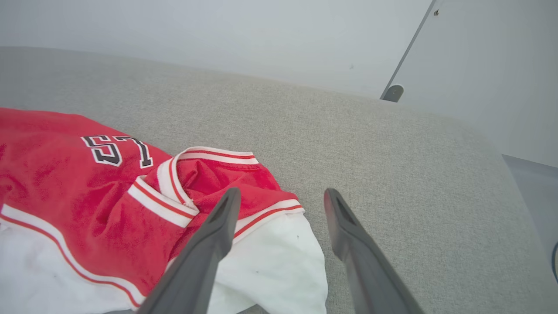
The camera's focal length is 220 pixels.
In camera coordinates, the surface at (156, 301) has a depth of 5.6 cm.
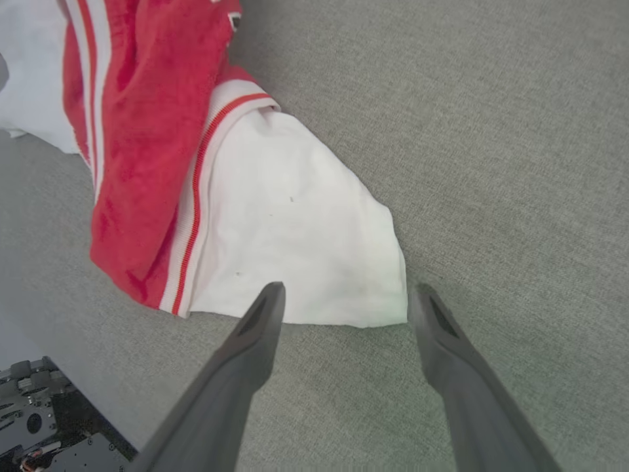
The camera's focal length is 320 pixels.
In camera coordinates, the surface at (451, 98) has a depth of 17.7 cm.
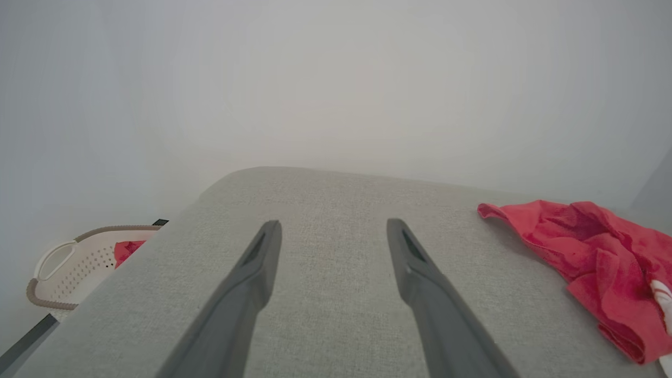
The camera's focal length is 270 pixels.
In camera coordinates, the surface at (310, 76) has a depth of 61.9 cm.
